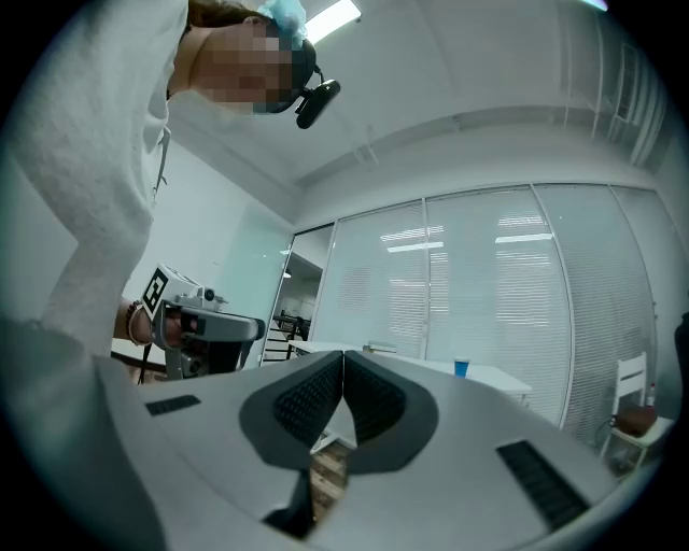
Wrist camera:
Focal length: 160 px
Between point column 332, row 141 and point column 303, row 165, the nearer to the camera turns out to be point column 332, row 141.
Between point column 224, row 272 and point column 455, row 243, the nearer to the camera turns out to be point column 455, row 243.
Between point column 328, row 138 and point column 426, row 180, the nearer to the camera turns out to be point column 426, row 180.
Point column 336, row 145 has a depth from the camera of 206 cm.
